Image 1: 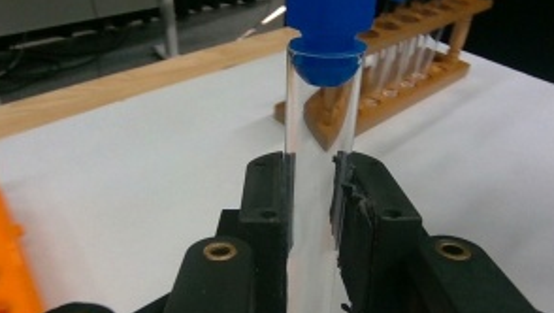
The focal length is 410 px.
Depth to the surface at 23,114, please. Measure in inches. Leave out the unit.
15.9
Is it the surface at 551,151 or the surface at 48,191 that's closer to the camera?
surface at 48,191
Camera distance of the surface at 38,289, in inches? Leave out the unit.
8.9
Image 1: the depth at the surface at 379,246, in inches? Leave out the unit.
2.7
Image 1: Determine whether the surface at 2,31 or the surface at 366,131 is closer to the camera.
surface at 366,131
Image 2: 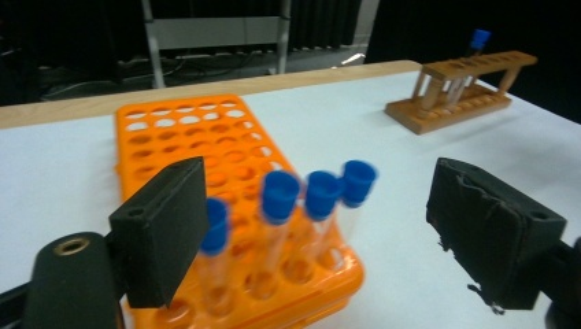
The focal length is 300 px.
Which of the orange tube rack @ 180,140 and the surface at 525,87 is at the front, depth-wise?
orange tube rack @ 180,140
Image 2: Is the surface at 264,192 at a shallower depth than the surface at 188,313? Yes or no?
yes
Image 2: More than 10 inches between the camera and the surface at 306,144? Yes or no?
yes
